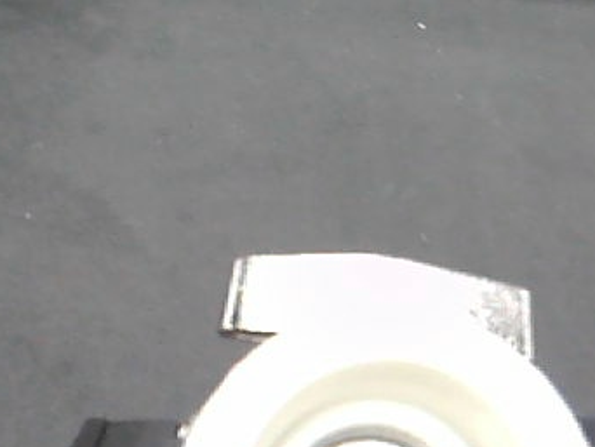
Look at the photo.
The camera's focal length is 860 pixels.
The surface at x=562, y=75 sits 758 mm from the camera.
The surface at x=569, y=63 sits 774 mm from the camera.
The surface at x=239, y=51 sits 768 mm from the camera.
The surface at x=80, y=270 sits 571 mm from the camera.
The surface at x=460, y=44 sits 788 mm from the camera.
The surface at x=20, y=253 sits 580 mm from the camera.
